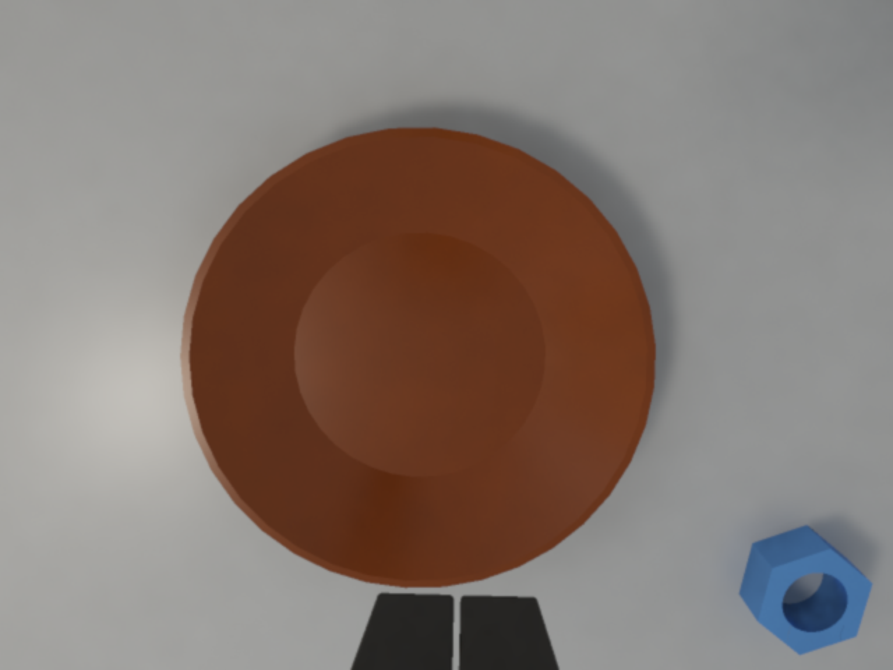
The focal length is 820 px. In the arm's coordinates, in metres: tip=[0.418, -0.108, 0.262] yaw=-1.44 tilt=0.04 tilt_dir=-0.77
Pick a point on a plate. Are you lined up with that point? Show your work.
Plate: pixel (417, 358)
Going straight down, the gripper lands at: (446, 327)
Error right in the picture ≈ -0.010 m
Error up in the picture ≈ -0.011 m
Picture right, in the arm's axes = (cos(yaw), sin(yaw)) = (cos(-1.44), sin(-1.44)) = (0.130, -0.991)
Picture up, in the arm's axes = (-sin(yaw), cos(yaw)) = (0.991, 0.130)
Move = error right * picture right + error up * picture up = -0.010 * (0.130, -0.991) + (-0.011) * (0.991, 0.130) = (-0.012, 0.008) m
New position = tip + move = (0.418, -0.108) + (-0.012, 0.008) = (0.406, -0.100) m
Distance to move = sqrt((-0.012)^2 + 0.008^2) = 0.014 m
Lined up (within 0.02 m)? 0.014 < 0.02, so yes
